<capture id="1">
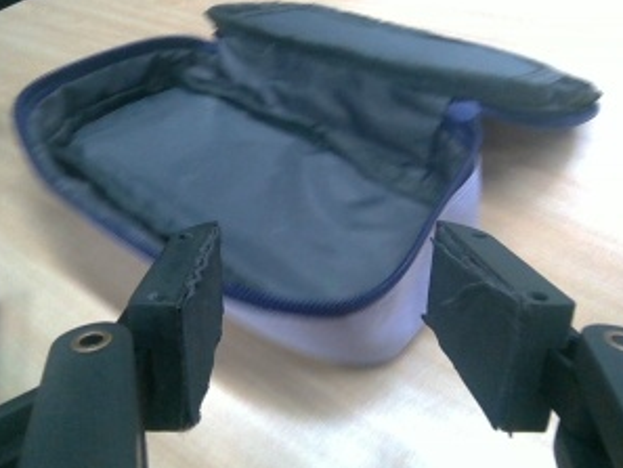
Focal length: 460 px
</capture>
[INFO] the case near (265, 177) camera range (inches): 8.7
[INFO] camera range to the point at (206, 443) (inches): 5.8
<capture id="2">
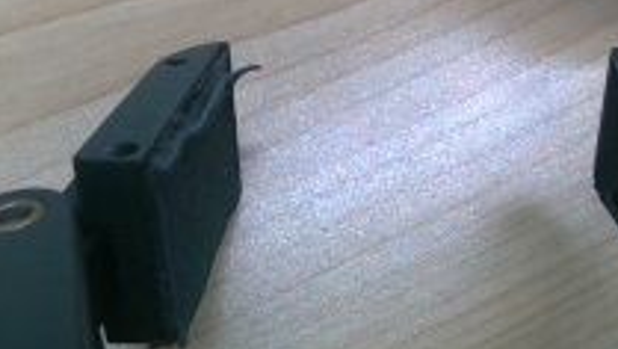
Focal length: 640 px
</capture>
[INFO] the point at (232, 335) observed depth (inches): 3.9
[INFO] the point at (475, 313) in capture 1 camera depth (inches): 3.2
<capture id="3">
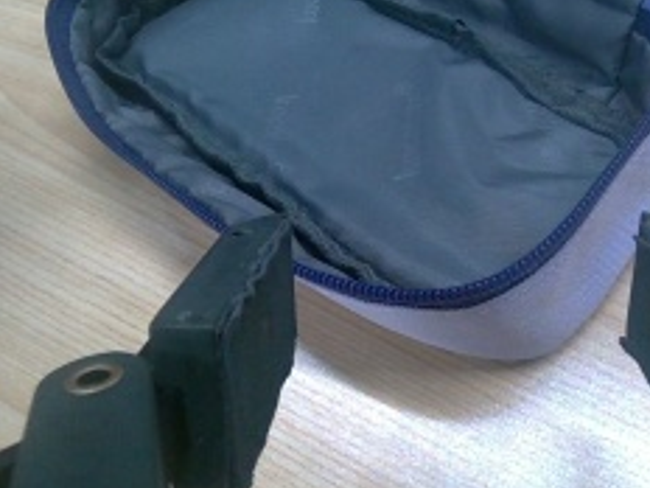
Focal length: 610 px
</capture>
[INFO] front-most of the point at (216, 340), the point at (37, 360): point at (216, 340)
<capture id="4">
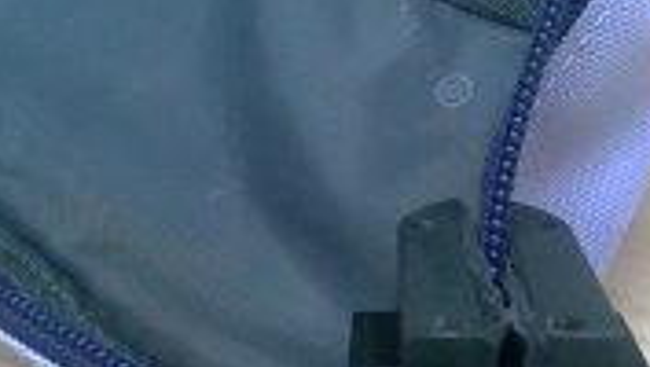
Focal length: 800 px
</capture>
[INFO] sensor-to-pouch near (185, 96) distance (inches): 6.6
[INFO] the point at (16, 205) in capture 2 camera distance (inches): 2.8
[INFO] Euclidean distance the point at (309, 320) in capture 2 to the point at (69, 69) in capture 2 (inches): 2.3
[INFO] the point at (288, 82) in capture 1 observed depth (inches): 9.9
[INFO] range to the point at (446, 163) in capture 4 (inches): 5.4
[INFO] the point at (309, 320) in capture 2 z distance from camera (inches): 4.0
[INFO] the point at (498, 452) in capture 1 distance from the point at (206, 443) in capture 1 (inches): 3.6
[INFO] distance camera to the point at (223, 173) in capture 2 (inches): 3.5
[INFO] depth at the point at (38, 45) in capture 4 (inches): 7.2
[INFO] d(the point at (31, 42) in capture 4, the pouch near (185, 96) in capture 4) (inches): 1.6
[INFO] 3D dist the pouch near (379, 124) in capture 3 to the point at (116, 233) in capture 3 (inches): 3.8
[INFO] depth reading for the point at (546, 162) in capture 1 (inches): 8.8
